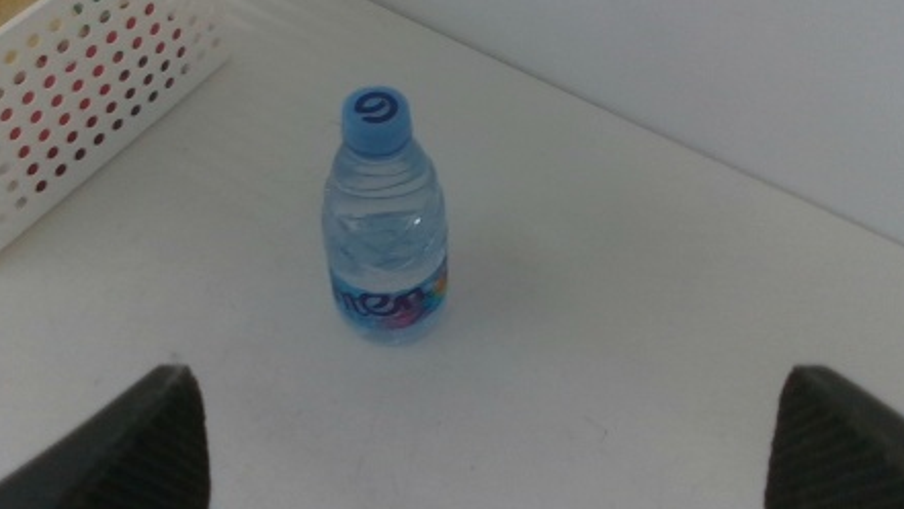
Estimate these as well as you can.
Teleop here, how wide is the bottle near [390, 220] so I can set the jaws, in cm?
Approximately 6.1cm.
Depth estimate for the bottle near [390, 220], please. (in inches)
Approximately 17.6in.
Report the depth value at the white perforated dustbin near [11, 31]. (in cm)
Approximately 47.9cm.
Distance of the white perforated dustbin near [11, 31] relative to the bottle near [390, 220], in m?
Approximately 0.221m.
